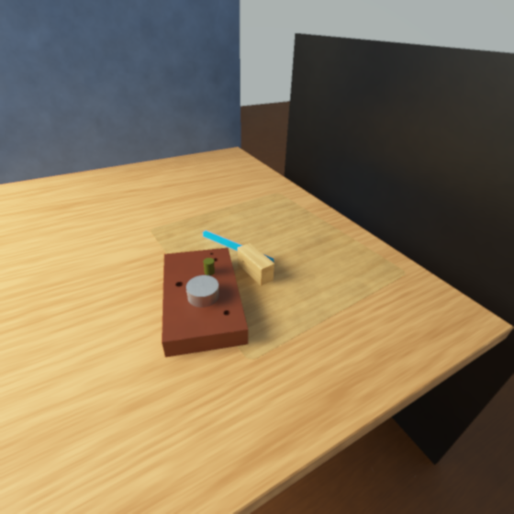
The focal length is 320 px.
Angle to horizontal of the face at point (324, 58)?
90 deg

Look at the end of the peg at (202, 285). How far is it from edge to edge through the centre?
4.7 centimeters

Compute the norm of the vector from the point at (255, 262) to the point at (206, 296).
12.4 centimeters

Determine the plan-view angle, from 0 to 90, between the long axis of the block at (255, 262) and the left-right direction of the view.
55 deg

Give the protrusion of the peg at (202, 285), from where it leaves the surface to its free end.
2.2 centimeters

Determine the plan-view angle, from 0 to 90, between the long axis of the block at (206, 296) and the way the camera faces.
13 deg

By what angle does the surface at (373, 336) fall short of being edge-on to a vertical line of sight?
90 deg

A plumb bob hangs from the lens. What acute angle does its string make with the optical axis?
53 deg

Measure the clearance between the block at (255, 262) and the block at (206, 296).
1.5 centimeters

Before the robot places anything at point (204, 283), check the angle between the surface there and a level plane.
0 deg

